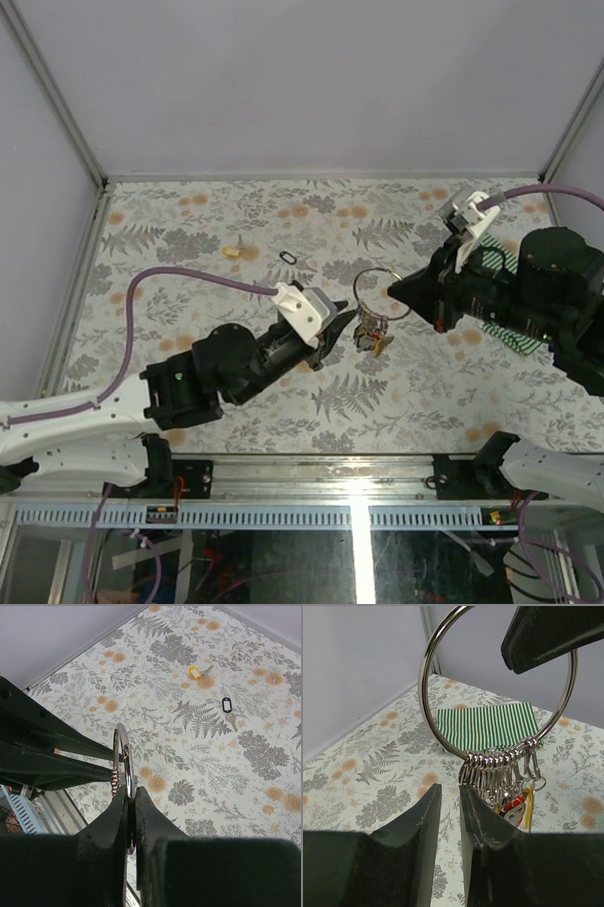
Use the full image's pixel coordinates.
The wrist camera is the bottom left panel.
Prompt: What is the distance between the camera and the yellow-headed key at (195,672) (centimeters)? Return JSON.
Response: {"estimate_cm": 69.3}

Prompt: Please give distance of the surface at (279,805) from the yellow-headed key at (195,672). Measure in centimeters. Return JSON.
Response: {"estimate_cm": 40.4}

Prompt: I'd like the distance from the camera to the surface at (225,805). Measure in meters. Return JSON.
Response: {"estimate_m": 0.537}

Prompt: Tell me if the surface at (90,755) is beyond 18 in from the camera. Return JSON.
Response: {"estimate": false}

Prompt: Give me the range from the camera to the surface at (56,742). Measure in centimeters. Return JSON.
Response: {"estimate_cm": 21.0}

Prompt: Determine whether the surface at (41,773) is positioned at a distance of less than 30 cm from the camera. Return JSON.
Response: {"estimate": true}

